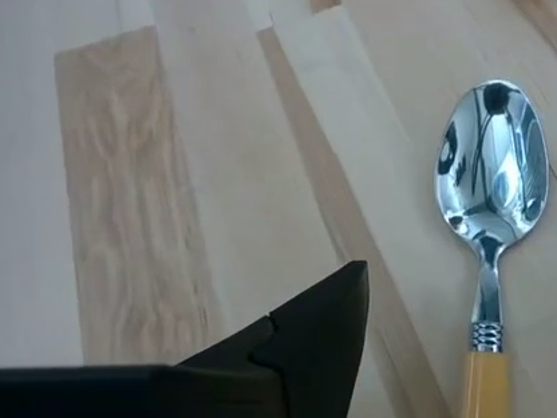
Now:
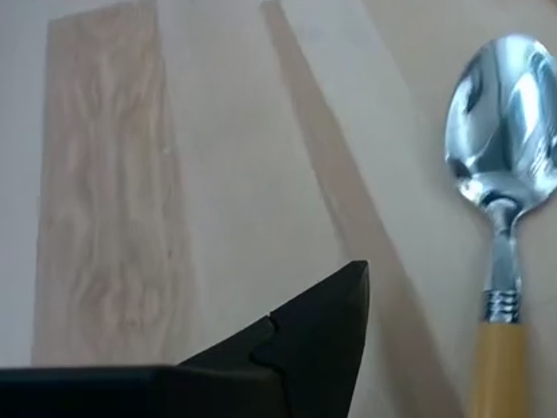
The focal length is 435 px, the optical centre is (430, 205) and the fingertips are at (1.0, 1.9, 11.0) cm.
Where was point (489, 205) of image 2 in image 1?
[476, 243]
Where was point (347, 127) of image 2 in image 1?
[347, 165]
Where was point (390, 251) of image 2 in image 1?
[390, 285]
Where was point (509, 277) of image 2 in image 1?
[494, 310]
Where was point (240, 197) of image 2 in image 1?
[254, 234]
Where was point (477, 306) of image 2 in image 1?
[466, 336]
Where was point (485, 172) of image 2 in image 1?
[472, 214]
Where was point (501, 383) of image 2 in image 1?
[488, 405]
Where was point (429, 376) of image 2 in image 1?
[428, 397]
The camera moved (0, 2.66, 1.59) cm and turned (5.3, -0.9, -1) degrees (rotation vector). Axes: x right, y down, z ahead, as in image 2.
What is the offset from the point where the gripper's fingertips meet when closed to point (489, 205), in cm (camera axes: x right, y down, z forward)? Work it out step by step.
In image 1: (476, 243)
Lens distortion: small
Without the rotation = (476, 243) rotated by (-5.3, 0.9, 1) degrees = (483, 285)
Parallax in y = 285 − 205 = 80 px
Pixels from centre = 285 − 205 = 80 px
Depth = (focal length × move down − pixels from centre × move ahead) ÷ parallax = (435 × 2.66 − 80 × 1.59) ÷ 80 = (1157.1 − 127.2) ÷ 80 = 1029.9 ÷ 80 = 12.9 cm
Right of the camera = (x − centre x) × depth ÷ focal length = (489 − 430) × 12.9 ÷ 435 = 1.7 cm
Down from the camera = (y − centre y) × depth ÷ focal length = (205 − 205) × 12.9 ÷ 435 = 0.0 cm
Offset = (right, down, depth) − fingertips = (1.7, 0.0, 12.9) − (1.0, 1.9, 11.0) = (0.7, -1.9, 1.9) cm
Is that point where the fingertips would close? no
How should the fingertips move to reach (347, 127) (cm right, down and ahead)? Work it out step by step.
In image 1: (347, 165)
Lens distortion: small
Without the rotation = (347, 165) rotated by (-5.3, 0.9, 1) degrees = (355, 204)
Parallax in y = 204 − 127 = 77 px
Pixels from centre = 204 − 205 = -1 px
Depth = (focal length × move down − pixels from centre × move ahead) ÷ parallax = (435 × 2.66 − (-1) × 1.59) ÷ 77 = (1157.1 − (-1.59)) ÷ 77 = 1158.69 ÷ 77 = 15.0 cm
Right of the camera = (x − centre x) × depth ÷ focal length = (347 − 430) × 15.0 ÷ 435 = -2.9 cm
Down from the camera = (y − centre y) × depth ÷ focal length = (127 − 205) × 15.0 ÷ 435 = -2.7 cm
Offset = (right, down, depth) − fingertips = (-2.9, -2.7, 15.0) − (1.0, 1.9, 11.0) = (-3.9, -4.6, 4.0) cm
Is that point where the fingertips would close? no
